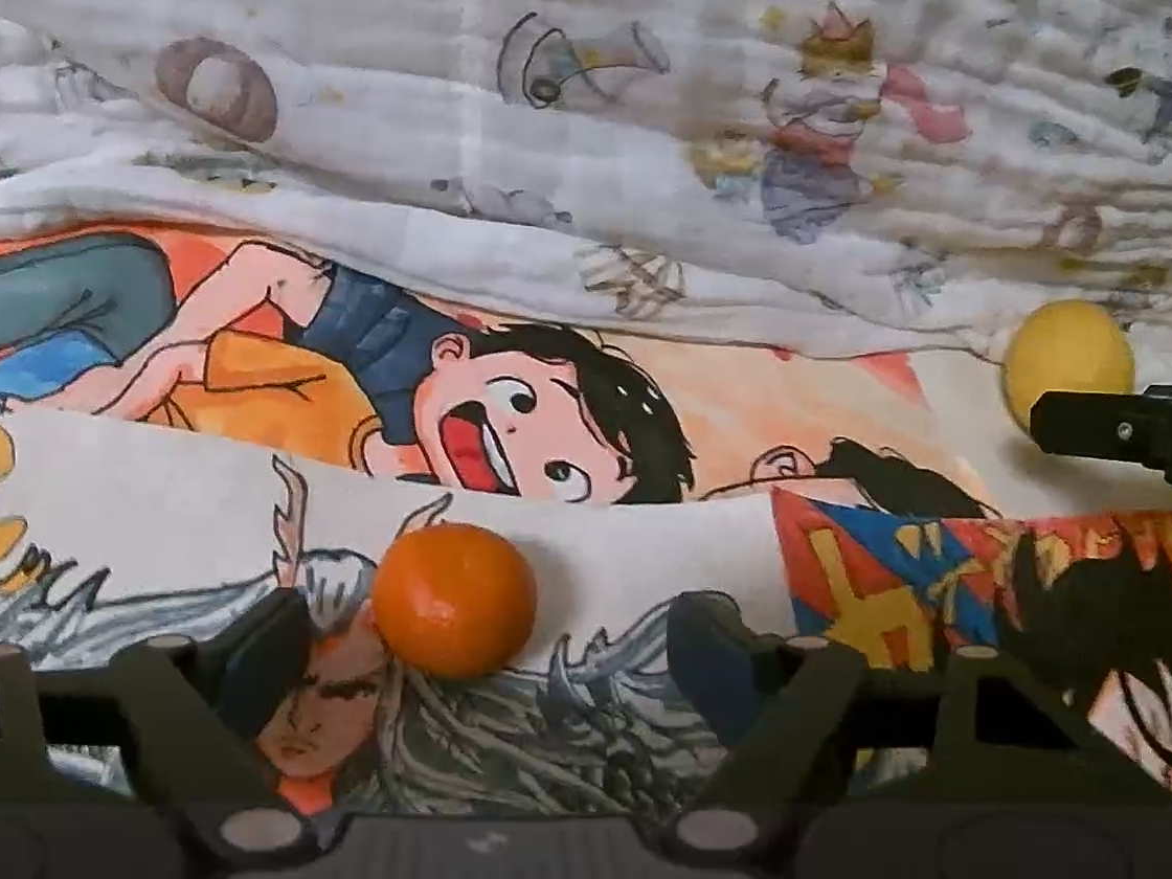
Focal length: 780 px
With x set to the small orange tangerine at column 454, row 599's center column, would img[:, x:] contain the lemon's center?
Options: no | yes
Answer: yes
For a viewer looking at a mirror reflection of this photo, which item sits on the left-hand side, the small orange tangerine at column 454, row 599 or the lemon?
Options: the small orange tangerine | the lemon
Answer: the lemon
Trimming the picture strip by strip from its top, does the lemon survive longer than the small orange tangerine at column 454, row 599?
Options: no | yes
Answer: no
At a constant speed, which of the small orange tangerine at column 454, row 599 or the lemon would the camera reach later if heading straight for it?
Options: the small orange tangerine | the lemon
Answer: the lemon
